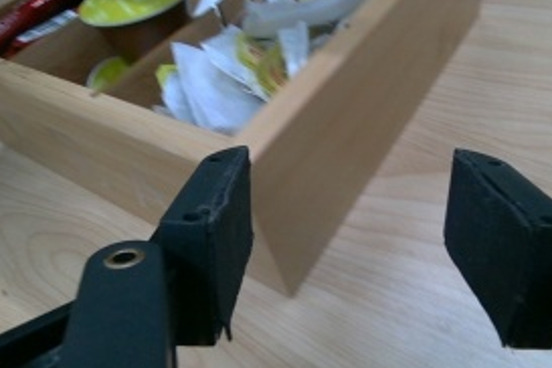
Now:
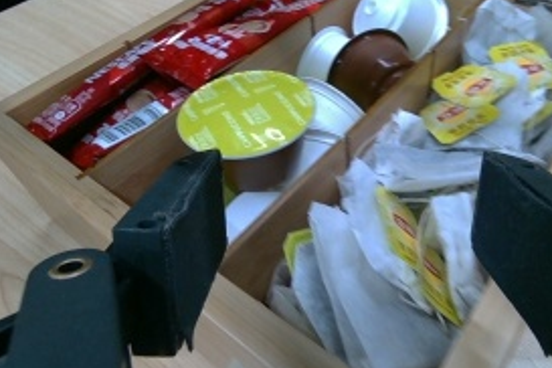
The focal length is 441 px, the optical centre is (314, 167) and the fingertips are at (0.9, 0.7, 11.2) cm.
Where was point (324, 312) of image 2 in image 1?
[185, 110]
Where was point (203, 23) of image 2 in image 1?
out of view
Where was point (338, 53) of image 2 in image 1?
out of view
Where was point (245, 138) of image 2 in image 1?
[131, 10]
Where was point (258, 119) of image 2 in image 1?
out of view
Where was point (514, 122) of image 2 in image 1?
out of view
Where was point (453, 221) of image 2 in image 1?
[295, 46]
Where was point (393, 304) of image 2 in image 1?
[237, 94]
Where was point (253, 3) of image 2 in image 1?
out of view
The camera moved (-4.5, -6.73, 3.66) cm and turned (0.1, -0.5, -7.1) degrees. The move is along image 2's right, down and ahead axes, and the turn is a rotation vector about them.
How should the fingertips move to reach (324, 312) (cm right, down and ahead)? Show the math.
In image 1: (185, 110)
Lens distortion: small
Without the rotation = (185, 110) rotated by (-0.1, 0.5, 7.1) degrees = (197, 96)
Parallax in y = 96 - 312 = -216 px
Pixels from centre = 96 - 167 = -71 px
Depth = (focal length * move down - pixels from centre * move ahead) / parallax = (441 * (-6.73) - (-71) * 3.66) / (-216) = (-2967.93 - (-259.86)) / (-216) = -2708.07 / (-216) = 12.5 cm
Right of the camera = (x - centre x) * depth / focal length = (324 - 314) * 12.5 / 441 = 0.3 cm
Down from the camera = (y - centre y) * depth / focal length = (312 - 167) * 12.5 / 441 = 4.1 cm
From the fingertips = (right, down, depth) - fingertips = (0.3, 4.1, 12.5) - (0.9, 0.7, 11.2) = (-0.6, 3.4, 1.3) cm
Is that point where the fingertips would close? no
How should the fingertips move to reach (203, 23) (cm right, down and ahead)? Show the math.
In image 1: out of view, so can't triangulate
Estimated depth: about 23.4 cm
Right of the camera = (x - centre x) * depth / focal length = (203 - 314) * 23.4 / 441 = -5.9 cm
Down from the camera = (y - centre y) * depth / focal length = (23 - 167) * 23.4 / 441 = -7.6 cm
From the fingertips = (right, down, depth) - fingertips = (-5.9, -7.6, 23.4) - (0.9, 0.7, 11.2) = (-6.8, -8.3, 12.2) cm
Is that point where the fingertips would close? no
